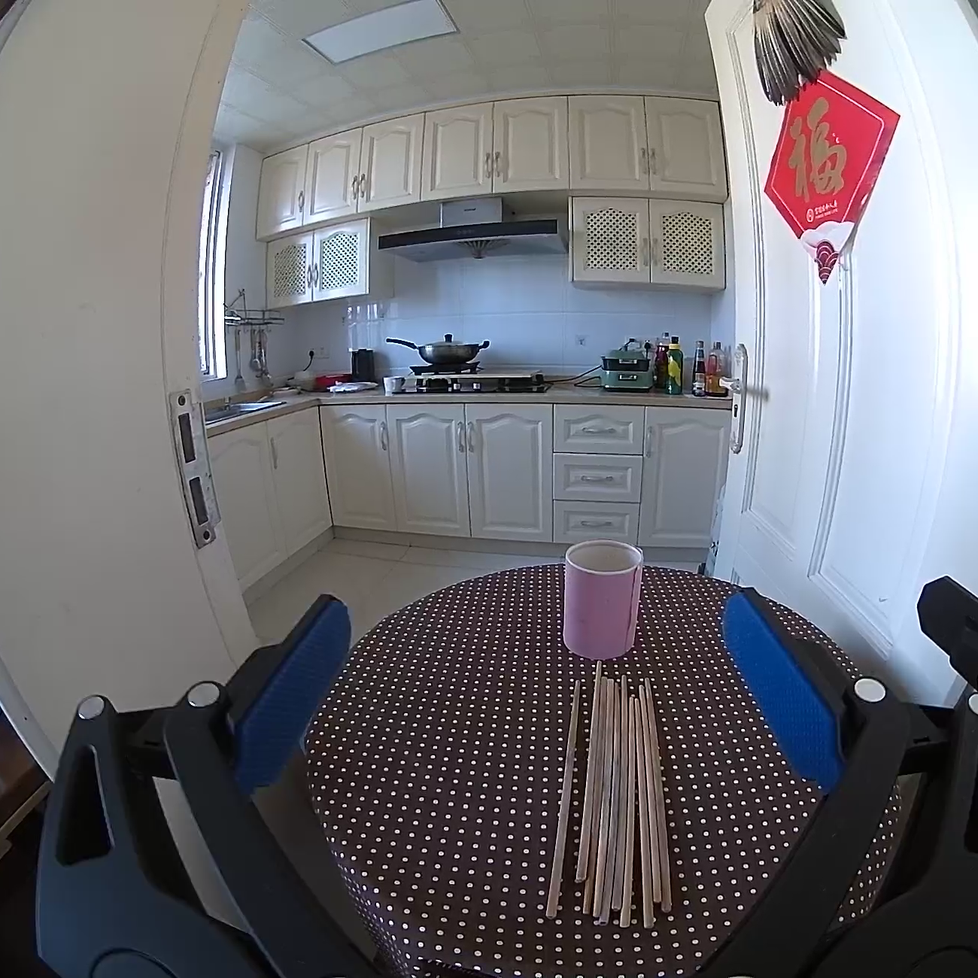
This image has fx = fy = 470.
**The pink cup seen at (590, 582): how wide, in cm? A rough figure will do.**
8 cm.

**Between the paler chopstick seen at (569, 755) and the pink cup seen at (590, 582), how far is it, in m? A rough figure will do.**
0.17 m.

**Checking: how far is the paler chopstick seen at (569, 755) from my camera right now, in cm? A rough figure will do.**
35 cm.

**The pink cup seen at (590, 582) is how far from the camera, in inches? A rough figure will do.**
17 in.

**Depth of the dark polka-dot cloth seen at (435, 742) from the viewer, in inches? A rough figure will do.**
14 in.

